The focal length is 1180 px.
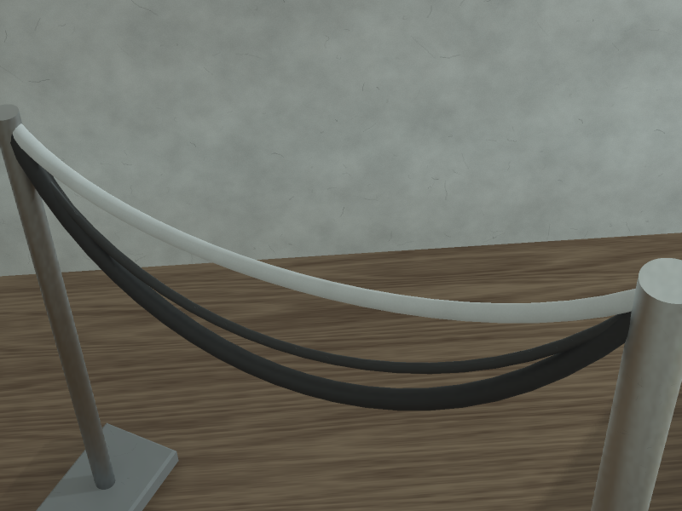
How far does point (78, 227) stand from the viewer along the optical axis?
637 millimetres

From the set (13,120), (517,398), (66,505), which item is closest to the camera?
(13,120)

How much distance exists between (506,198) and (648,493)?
664mm

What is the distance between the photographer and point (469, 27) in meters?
1.06

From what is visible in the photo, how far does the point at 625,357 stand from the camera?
1.657 feet

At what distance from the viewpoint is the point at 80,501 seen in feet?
2.66

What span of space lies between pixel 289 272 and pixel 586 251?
477 millimetres

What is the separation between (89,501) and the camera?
2.658 feet

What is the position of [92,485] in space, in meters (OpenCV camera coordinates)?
(-0.173, 0.160, 0.820)

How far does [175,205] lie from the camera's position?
117.7cm

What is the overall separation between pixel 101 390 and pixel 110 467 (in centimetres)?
10.7

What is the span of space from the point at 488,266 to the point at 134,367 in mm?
304

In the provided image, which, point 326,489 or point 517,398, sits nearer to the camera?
point 326,489

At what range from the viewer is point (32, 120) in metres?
1.10

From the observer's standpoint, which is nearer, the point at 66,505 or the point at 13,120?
the point at 13,120

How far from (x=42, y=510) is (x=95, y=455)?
0.06m

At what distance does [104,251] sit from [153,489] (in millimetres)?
245

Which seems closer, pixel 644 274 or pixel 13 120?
pixel 644 274

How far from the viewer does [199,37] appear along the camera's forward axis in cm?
104.7

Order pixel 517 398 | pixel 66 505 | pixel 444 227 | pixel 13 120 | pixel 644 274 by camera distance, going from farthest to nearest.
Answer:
pixel 444 227
pixel 517 398
pixel 66 505
pixel 13 120
pixel 644 274

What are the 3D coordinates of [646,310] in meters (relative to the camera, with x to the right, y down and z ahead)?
(0.123, 0.022, 0.477)

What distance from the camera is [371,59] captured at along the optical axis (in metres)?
1.07

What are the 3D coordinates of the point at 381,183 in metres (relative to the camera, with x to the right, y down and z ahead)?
(0.040, -0.072, 1.175)
